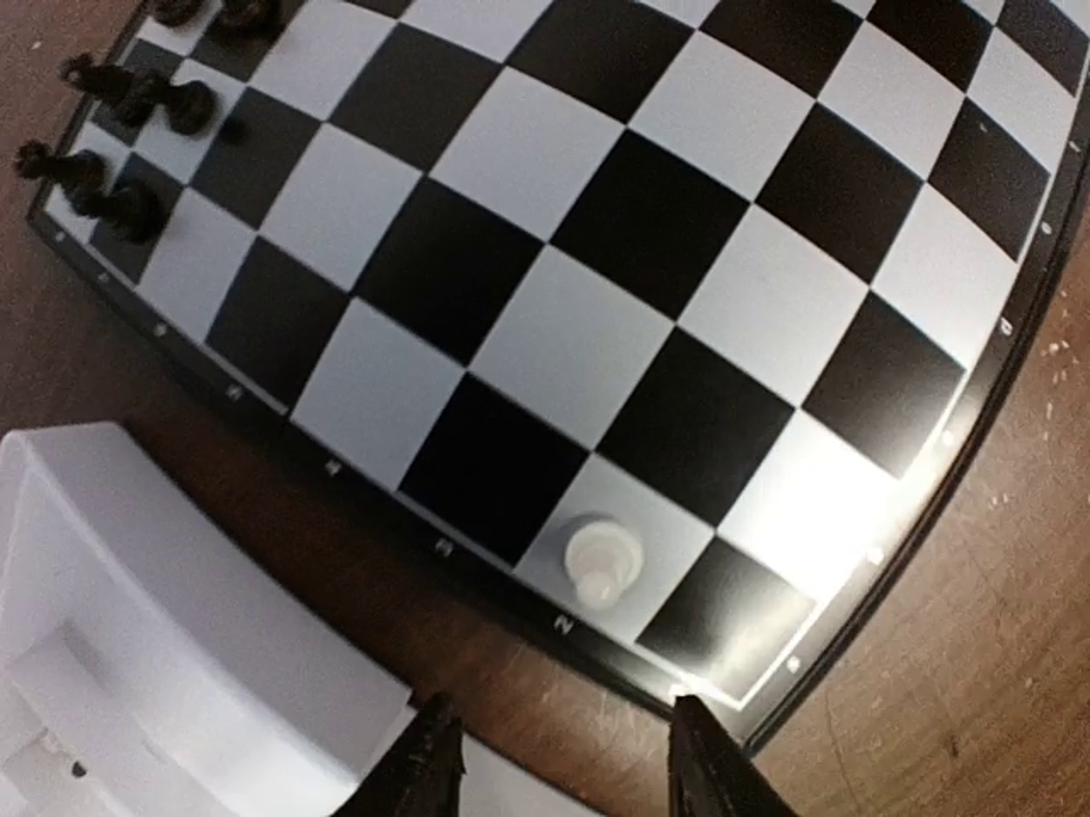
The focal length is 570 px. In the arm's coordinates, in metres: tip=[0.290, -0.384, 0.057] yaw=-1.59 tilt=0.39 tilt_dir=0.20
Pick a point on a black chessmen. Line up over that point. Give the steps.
Black chessmen: at (130, 208)
Spot straight below the gripper: (578, 653)
Gap right in the image ~ -0.122 m
Gap up in the image ~ 0.110 m
Image right, in the arm's axes = (cos(yaw), sin(yaw)) = (cos(-1.59), sin(-1.59)) = (-0.019, -1.000)
Image up, in the arm's axes = (-sin(yaw), cos(yaw)) = (1.000, -0.019)
Move = gap right * image right + gap up * image up = -0.122 * (-0.019, -1.000) + 0.110 * (1.000, -0.019) = (0.112, 0.120) m
Target = tip + move = (0.290, -0.384) + (0.112, 0.120) = (0.402, -0.264) m
Length of the move = sqrt(0.112**2 + 0.120**2) = 0.164 m
Lined up before moving (within 0.02 m)? 0.164 >= 0.02, so no
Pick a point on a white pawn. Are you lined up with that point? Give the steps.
White pawn: at (603, 557)
Spot straight below the gripper: (578, 653)
Gap right in the image ~ 0.005 m
Gap up in the image ~ 0.024 m
Image right, in the arm's axes = (cos(yaw), sin(yaw)) = (cos(-1.59), sin(-1.59)) = (-0.019, -1.000)
Image up, in the arm's axes = (-sin(yaw), cos(yaw)) = (1.000, -0.019)
Move = gap right * image right + gap up * image up = 0.005 * (-0.019, -1.000) + 0.024 * (1.000, -0.019) = (0.024, -0.005) m
Target = tip + move = (0.290, -0.384) + (0.024, -0.005) = (0.314, -0.389) m
Length of the move = sqrt(0.024**2 + (-0.005)**2) = 0.025 m
Lined up (within 0.02 m)? 0.025 >= 0.02, so no
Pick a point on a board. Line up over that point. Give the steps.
Board: at (694, 273)
Spot straight below the gripper: (578, 653)
Gap right in the image ~ 0.022 m
Gap up in the image ~ 0.083 m
Image right, in the arm's axes = (cos(yaw), sin(yaw)) = (cos(-1.59), sin(-1.59)) = (-0.019, -1.000)
Image up, in the arm's axes = (-sin(yaw), cos(yaw)) = (1.000, -0.019)
Move = gap right * image right + gap up * image up = 0.022 * (-0.019, -1.000) + 0.083 * (1.000, -0.019) = (0.083, -0.024) m
Target = tip + move = (0.290, -0.384) + (0.083, -0.024) = (0.373, -0.408) m
Length of the move = sqrt(0.083**2 + (-0.024)**2) = 0.086 m
Lined up before moving (within 0.02 m)? 0.086 >= 0.02, so no
